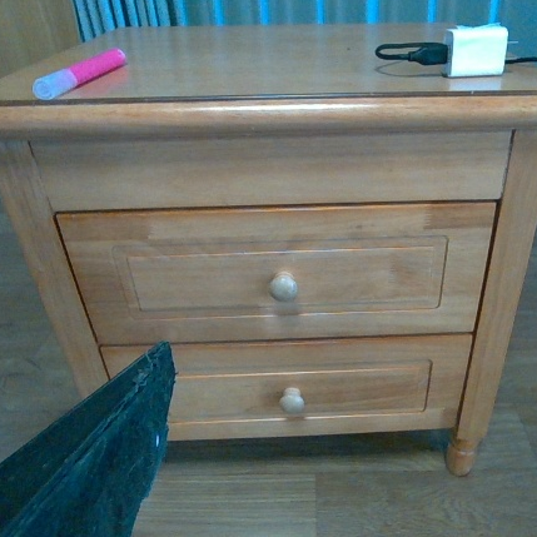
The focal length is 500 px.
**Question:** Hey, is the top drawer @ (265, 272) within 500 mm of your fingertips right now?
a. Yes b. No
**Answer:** a.

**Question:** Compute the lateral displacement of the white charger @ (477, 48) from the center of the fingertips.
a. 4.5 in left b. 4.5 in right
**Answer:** b.

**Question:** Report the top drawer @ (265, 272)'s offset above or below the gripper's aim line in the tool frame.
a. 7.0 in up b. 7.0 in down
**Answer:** b.

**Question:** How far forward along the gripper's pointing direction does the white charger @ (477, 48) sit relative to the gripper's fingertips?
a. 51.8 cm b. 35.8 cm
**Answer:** b.

